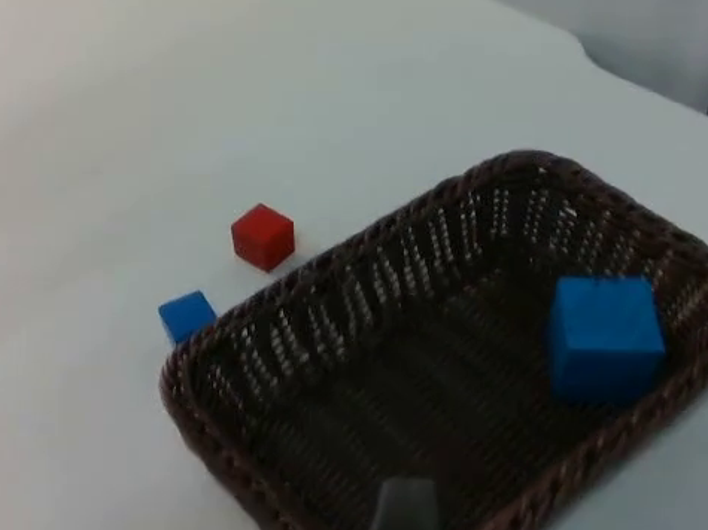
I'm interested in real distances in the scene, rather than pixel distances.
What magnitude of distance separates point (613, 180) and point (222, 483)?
382mm

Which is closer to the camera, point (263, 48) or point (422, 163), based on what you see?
point (422, 163)

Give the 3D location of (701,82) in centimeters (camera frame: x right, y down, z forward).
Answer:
(27.7, -14.6, 73.4)

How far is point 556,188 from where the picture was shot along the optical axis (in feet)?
1.86

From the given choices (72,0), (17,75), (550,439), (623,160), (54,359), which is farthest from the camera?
(72,0)

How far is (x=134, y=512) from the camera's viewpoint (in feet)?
1.57

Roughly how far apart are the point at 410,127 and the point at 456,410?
27.6 centimetres

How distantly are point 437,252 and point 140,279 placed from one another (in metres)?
0.20

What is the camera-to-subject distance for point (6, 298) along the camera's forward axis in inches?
23.04

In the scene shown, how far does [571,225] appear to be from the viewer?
1.858ft

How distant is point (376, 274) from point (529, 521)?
177 mm

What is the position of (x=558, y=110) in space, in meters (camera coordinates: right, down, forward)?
(0.161, -0.122, 0.722)

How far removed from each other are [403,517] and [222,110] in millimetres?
650

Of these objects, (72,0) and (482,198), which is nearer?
(482,198)

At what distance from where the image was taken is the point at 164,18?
2.681 ft

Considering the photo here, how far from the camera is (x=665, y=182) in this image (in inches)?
25.97

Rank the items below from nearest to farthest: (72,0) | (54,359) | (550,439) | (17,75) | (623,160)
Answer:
(550,439) → (54,359) → (623,160) → (17,75) → (72,0)

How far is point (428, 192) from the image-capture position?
545mm

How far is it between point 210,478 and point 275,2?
0.49 m

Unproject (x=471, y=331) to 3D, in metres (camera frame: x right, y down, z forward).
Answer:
(0.071, 0.040, 0.547)

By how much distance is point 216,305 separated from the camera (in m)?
0.58

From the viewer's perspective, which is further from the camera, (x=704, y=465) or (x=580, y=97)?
(x=580, y=97)

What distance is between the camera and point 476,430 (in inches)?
19.59
